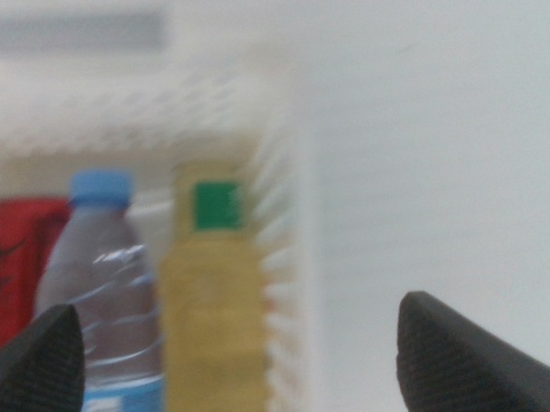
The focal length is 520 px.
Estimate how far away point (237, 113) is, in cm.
28.7
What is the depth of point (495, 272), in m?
0.324
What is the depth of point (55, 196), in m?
0.312
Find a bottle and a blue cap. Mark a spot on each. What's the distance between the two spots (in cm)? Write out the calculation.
Bottle: pixel (97, 278), depth ~ 23.0 cm
Blue cap: pixel (101, 187), depth ~ 24.6 cm
Difference across the image ~ 4.1 cm
Depth difference = 24.6 - 23.0 = 1.6 cm
Straight-line distance = sqrt(difference across the image**2 + depth difference**2) = sqrt(4.1**2 + 1.6**2) = 4.4 cm
